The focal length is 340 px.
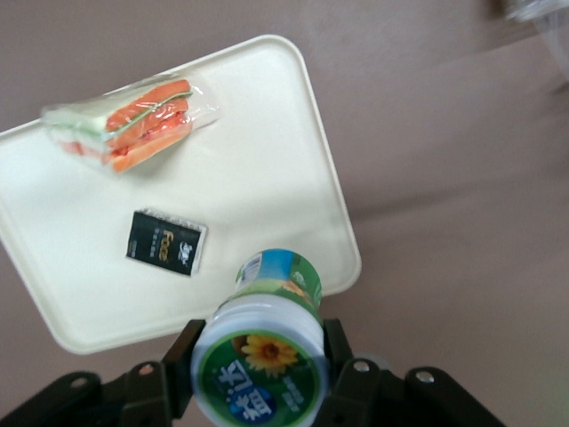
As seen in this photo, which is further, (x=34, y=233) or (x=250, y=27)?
(x=34, y=233)

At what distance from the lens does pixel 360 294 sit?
1.255 feet

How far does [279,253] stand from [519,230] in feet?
0.96

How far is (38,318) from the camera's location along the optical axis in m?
0.42

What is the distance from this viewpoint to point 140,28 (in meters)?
0.33

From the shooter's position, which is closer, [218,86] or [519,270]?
[218,86]

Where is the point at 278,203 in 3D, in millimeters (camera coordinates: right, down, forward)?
(-10, -11, 361)

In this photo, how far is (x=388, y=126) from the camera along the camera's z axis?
33.6 cm

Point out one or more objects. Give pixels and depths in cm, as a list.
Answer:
- green gum (262,357): 12.4 cm
- small black packet (166,243): 35.2 cm
- tray (259,178): 35.6 cm
- wrapped sandwich (129,120): 26.6 cm

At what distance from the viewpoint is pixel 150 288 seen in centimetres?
39.8

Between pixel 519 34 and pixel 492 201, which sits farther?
pixel 492 201

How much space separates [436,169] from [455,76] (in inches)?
3.46

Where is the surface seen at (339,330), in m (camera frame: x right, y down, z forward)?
(0.019, 0.045, 0.131)

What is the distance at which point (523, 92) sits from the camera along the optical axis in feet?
1.05

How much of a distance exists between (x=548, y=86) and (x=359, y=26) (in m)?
0.18

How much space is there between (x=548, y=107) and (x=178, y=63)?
1.171 ft

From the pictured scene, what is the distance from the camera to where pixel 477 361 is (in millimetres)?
394

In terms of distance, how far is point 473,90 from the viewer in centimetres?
32.2
